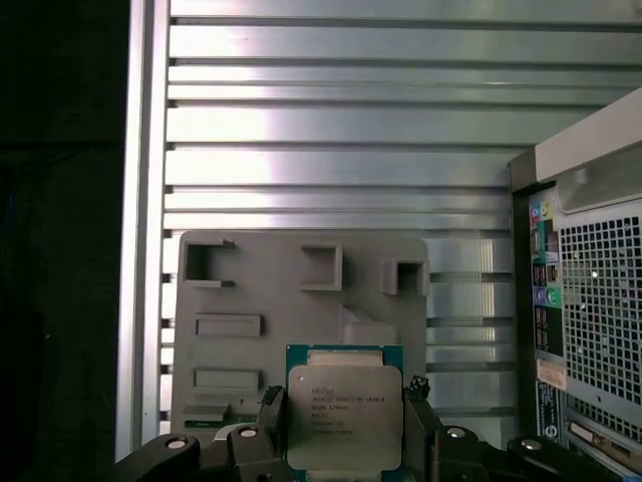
Prompt: Pixel (49,280) closer than the grey tray @ (261,291)? True or false?
Response: False

Prompt: what is distance between the cpu @ (344,421) and the grey tray @ (261,291)
Answer in a sentence.
Response: The distance separating the cpu @ (344,421) and the grey tray @ (261,291) is roughly 212 millimetres.

Prompt: Relative to the camera, is the cpu @ (344,421) farther off than pixel (241,117)? True or false?
Response: False

Prompt: Estimate depth: pixel (265,93). Answer in a sentence.
Response: Pixel (265,93) lies at roughly 365 millimetres from the camera.

Prompt: does pixel (354,385) sit closer to the lens than pixel (434,340) does
True or false?
Response: True

Prompt: Please determine how far apart pixel (126,260) and pixel (202,24) are. Answer in a sentence.
Response: A straight line from pixel (126,260) to pixel (202,24) would be 230 millimetres long.

Prompt: How far does pixel (434,340) sit from pixel (354,385)? Answer in a sentence.
Response: Measured point to point, pixel (354,385) and pixel (434,340) are 228 millimetres apart.

